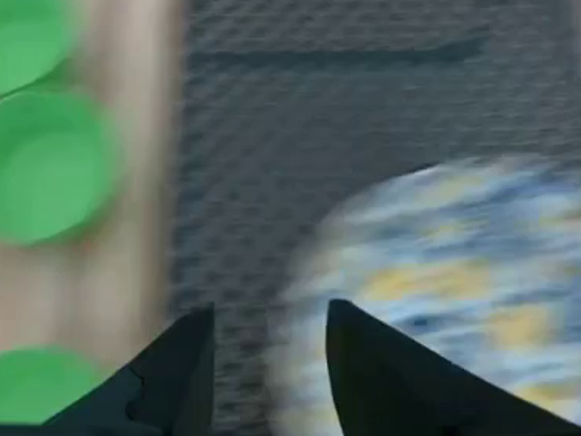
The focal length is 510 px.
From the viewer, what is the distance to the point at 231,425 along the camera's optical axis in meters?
0.314

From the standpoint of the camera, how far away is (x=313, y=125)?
38.8 centimetres

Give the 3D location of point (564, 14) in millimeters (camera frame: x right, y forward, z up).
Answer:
(215, 436, 161)

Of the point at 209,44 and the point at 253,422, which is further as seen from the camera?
the point at 209,44

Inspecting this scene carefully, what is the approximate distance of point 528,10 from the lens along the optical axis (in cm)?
43.5

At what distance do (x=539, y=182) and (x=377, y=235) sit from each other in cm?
12.4

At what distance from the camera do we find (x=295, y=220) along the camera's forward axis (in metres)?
0.362

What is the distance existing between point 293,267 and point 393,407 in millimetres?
278

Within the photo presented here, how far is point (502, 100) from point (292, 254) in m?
0.201

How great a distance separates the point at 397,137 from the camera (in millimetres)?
389

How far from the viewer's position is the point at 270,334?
33.5cm

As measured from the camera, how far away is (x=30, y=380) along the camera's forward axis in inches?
12.15

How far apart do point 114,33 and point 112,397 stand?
0.406 m

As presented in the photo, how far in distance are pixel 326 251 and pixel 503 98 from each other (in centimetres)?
18.3

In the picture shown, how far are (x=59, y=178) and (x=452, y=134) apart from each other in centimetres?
29.7

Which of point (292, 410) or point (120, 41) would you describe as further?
point (120, 41)

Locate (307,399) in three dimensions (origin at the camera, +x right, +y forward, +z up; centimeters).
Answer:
(1.0, 32.3, -11.7)

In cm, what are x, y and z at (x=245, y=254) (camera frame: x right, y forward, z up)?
(-3.3, 35.2, -2.6)

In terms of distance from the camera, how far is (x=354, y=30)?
417 millimetres

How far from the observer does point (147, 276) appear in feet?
1.129
